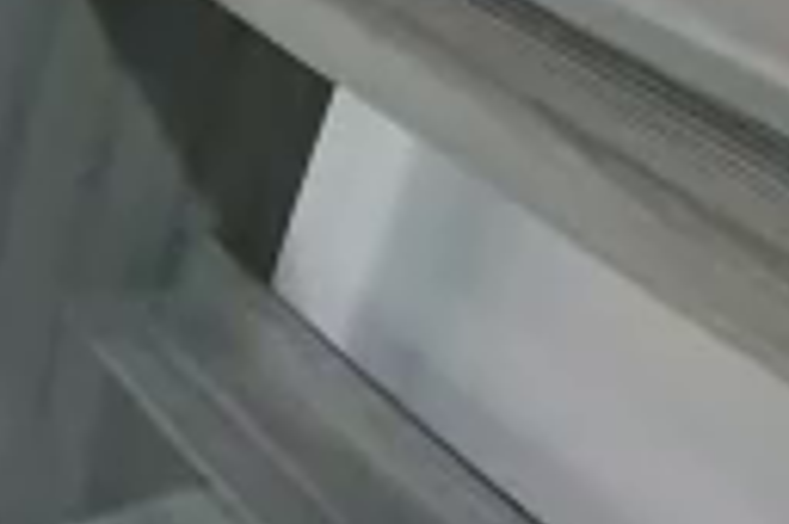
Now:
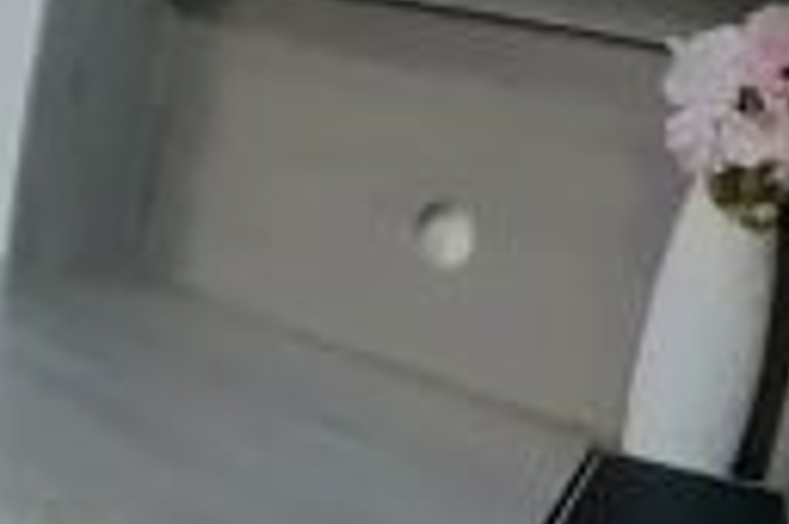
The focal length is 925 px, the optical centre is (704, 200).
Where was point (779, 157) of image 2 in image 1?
out of view
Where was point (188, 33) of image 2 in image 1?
out of view
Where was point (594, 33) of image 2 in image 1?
out of view
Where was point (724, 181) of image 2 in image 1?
out of view
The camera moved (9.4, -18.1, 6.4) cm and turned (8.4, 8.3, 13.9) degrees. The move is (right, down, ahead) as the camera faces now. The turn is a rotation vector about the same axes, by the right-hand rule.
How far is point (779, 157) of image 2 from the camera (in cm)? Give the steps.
In image 1: out of view, so can't triangulate
Depth ≈ 48.4 cm
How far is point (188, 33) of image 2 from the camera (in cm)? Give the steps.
In image 1: out of view, so can't triangulate
Depth ≈ 73.4 cm
